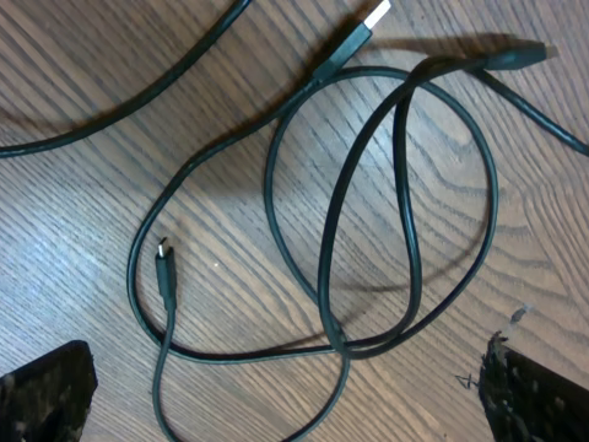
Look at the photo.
Checking the spot at pixel x=579, y=408 against the spot at pixel x=85, y=112, the farther from the camera turns out to be the spot at pixel x=85, y=112.
From the lens, the spot at pixel x=355, y=420 is about 27cm away.
Of the spot at pixel x=189, y=424 and the spot at pixel x=579, y=409, the camera is farther from the spot at pixel x=189, y=424.
The range from the camera to the spot at pixel x=198, y=32 is 17cm.
Along the camera's viewing axis, the spot at pixel x=60, y=81 is 17cm out.
